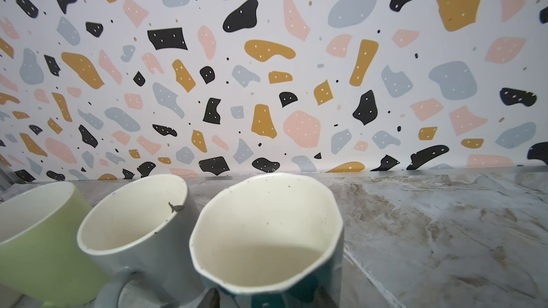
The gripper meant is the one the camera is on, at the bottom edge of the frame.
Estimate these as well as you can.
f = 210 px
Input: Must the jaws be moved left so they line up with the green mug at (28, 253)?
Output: yes
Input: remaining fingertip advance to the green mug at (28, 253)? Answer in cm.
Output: around 6.0 centimetres
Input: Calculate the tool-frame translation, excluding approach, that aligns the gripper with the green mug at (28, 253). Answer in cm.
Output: left by 19.2 centimetres / down by 3.6 centimetres
